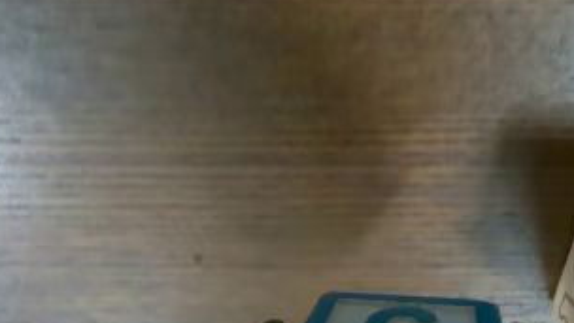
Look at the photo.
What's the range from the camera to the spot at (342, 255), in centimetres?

12.4

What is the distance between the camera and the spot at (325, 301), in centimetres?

9.7

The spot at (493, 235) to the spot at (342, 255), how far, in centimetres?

3.0

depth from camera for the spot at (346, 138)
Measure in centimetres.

10.8

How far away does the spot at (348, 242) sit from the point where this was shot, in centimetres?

12.2

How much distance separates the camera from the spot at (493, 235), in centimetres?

11.7

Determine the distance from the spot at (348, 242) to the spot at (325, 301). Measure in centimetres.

2.7

